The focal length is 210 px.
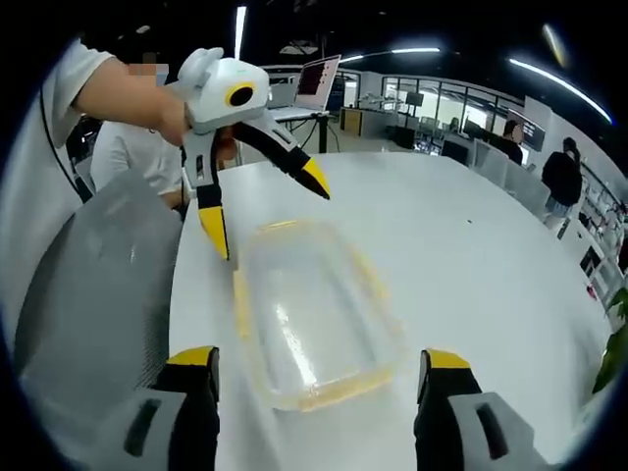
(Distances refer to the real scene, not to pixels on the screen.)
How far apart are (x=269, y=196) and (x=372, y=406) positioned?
40.9cm

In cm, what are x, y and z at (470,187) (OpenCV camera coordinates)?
(55.1, -22.1, 55.8)

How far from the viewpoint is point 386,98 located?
13.807 feet

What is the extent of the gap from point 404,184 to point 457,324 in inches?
15.90

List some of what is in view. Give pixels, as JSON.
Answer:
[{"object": "clear plastic food container", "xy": [314, 315]}]

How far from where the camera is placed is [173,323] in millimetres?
198

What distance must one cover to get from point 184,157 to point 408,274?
307 mm

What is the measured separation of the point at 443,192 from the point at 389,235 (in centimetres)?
31.4

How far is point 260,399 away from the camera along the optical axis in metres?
0.148

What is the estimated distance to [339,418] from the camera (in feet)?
0.450

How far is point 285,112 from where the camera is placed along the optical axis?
2.195 feet

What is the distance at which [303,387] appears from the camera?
16.1 centimetres

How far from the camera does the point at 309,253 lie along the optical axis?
0.964ft

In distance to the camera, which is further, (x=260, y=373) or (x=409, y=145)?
(x=409, y=145)

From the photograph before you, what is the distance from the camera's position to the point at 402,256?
29.3 cm

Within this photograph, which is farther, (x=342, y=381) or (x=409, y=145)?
(x=409, y=145)

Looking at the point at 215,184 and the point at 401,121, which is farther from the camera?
the point at 401,121

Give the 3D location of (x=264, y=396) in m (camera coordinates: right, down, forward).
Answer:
(-0.046, 0.135, 0.151)
